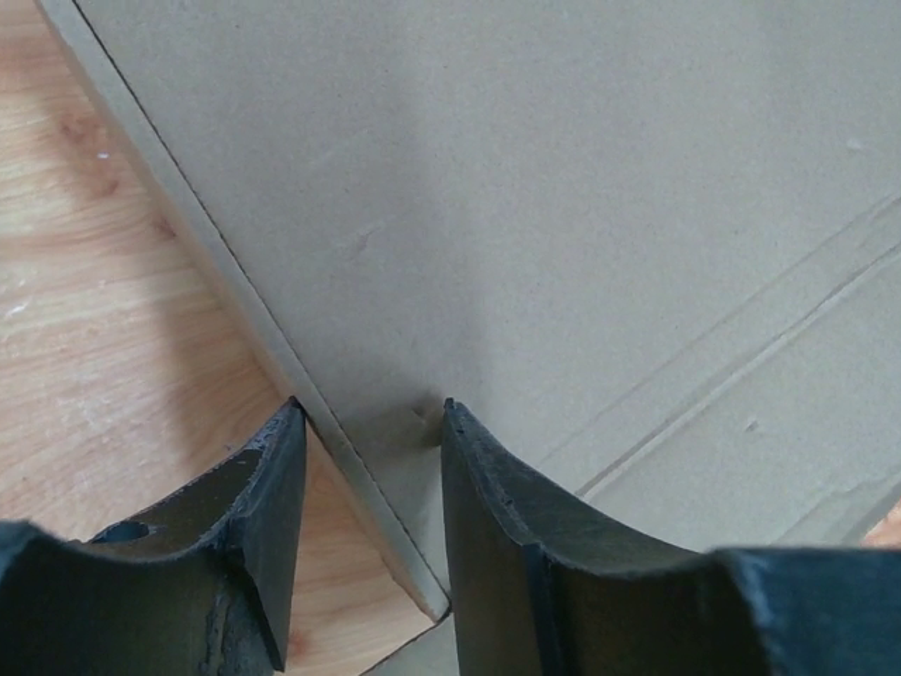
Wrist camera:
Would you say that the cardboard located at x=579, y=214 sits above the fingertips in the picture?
yes

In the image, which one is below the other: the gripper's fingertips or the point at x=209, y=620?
the point at x=209, y=620

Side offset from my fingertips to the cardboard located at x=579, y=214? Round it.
right by 6 cm

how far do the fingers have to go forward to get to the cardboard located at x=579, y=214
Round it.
5 cm

